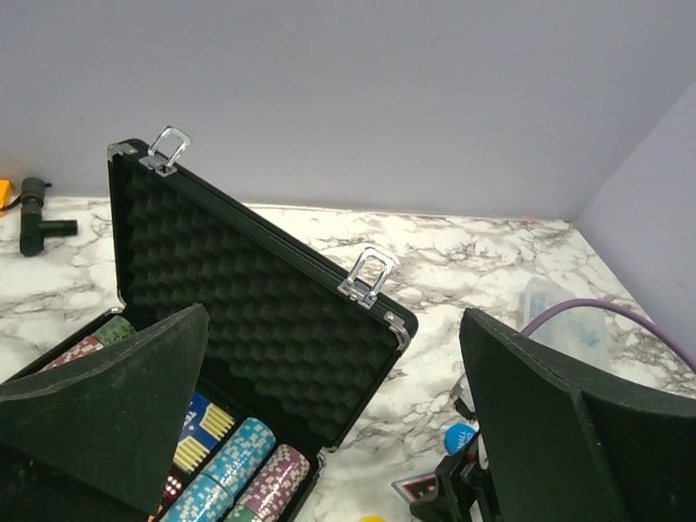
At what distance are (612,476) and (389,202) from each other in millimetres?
750

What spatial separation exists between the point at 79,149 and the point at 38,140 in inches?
1.84

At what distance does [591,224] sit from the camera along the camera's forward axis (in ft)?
3.138

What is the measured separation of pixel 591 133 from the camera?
2.583 ft

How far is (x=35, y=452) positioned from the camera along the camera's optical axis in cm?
7.0

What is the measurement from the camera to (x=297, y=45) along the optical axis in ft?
1.772

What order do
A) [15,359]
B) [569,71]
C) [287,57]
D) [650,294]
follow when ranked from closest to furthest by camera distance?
[15,359] < [287,57] < [569,71] < [650,294]

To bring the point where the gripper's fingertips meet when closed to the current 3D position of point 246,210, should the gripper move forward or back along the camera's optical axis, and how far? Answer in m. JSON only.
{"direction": "forward", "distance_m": 0.195}

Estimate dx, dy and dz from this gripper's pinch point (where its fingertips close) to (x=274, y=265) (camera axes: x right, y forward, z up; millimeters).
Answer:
(-55, 193, 19)

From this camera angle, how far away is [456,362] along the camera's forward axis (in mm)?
609

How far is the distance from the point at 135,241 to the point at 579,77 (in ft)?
2.295

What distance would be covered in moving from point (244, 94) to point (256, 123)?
0.153 ft

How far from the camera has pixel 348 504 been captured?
442mm

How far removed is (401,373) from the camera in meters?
0.572

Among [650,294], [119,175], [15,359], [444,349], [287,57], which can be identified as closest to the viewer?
[119,175]

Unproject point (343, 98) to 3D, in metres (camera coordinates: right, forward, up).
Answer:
(-0.011, 0.613, 0.242)

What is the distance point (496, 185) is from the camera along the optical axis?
0.835 metres

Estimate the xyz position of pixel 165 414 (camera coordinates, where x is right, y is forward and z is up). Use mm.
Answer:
(-52, 118, -42)

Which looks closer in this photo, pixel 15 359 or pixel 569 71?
pixel 15 359

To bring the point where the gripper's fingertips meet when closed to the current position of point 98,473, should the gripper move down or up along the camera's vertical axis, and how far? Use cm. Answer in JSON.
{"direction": "down", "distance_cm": 2.4}

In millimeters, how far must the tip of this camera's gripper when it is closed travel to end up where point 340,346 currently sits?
214

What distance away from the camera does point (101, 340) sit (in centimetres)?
44.2

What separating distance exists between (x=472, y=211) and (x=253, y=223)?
636 mm

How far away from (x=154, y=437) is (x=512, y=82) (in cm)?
70.9

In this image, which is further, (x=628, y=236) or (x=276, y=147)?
(x=628, y=236)

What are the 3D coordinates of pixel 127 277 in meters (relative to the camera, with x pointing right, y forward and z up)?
(-0.241, 0.457, -0.013)
